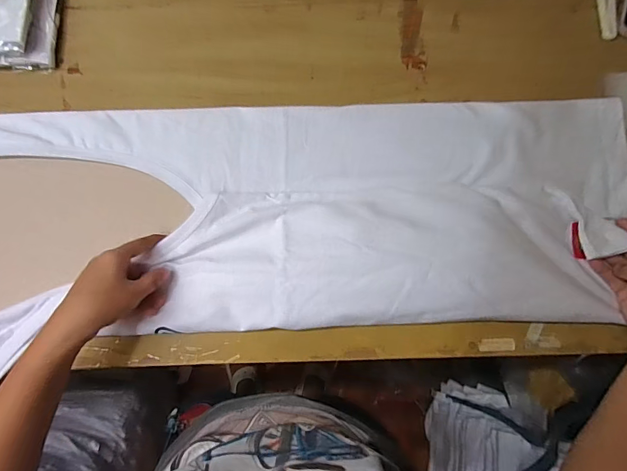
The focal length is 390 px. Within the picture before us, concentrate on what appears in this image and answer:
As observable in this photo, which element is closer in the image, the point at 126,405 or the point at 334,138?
the point at 334,138

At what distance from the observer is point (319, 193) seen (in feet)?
1.438

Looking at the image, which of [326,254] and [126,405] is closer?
[326,254]

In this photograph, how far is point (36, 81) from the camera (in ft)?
1.460

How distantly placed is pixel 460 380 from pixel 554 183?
591mm

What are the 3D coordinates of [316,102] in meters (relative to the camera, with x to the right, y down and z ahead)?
(0.002, -0.163, 0.480)

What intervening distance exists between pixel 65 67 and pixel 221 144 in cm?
22.4

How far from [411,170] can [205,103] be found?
0.257 meters

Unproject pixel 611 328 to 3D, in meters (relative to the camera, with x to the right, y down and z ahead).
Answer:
(0.310, 0.097, 0.443)

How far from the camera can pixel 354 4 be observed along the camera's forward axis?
1.654 ft

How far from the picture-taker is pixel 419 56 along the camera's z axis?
0.497m

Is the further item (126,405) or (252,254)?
(126,405)

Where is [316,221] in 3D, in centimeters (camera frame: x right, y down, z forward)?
(0.2, -1.5, 41.0)

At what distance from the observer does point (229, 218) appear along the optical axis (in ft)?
1.363

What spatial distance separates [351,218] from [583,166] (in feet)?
0.932

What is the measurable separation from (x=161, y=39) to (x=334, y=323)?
1.321ft

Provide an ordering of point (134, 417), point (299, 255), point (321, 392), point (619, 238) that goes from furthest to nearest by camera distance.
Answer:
1. point (321, 392)
2. point (134, 417)
3. point (619, 238)
4. point (299, 255)

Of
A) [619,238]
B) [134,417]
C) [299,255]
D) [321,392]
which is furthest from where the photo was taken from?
[321,392]

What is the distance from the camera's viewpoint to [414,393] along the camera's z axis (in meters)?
1.189

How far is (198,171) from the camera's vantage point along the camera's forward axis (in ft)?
1.424

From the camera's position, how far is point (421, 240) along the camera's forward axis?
16.07 inches

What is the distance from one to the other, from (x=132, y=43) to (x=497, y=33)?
46.4 cm

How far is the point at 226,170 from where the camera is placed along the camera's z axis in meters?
0.439
